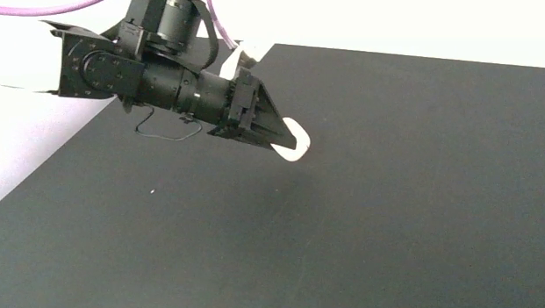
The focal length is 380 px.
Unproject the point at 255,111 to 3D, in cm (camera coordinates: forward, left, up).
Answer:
(43.9, 1.9, 4.9)

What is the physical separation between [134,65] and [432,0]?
18.07 inches

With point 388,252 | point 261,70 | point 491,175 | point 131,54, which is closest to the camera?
point 131,54

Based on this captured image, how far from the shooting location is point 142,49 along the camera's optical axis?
36.9 cm

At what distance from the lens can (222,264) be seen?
17.58 inches

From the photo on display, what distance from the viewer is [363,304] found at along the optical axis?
37.2 cm

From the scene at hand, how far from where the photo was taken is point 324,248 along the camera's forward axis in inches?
16.86

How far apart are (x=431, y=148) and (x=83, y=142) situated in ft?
1.96

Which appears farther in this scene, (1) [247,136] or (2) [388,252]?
(1) [247,136]

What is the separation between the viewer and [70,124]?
799 millimetres

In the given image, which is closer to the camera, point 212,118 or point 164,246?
point 212,118

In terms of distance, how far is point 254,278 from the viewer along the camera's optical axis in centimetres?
42.4

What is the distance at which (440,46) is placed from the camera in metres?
0.63

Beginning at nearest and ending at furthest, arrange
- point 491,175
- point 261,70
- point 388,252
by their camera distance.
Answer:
point 388,252 < point 491,175 < point 261,70

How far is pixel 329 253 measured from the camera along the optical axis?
42.3 cm

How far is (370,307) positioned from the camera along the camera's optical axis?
1.208 ft

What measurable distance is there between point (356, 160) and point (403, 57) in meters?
0.24

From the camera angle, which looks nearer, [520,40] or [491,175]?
[491,175]

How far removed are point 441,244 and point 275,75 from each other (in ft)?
1.40

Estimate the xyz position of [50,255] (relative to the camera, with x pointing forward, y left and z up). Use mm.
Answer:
(528, 312, -143)

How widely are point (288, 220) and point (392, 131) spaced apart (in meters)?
0.20

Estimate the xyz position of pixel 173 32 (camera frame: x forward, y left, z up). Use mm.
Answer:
(370, 94, 115)

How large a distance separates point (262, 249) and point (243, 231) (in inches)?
1.57
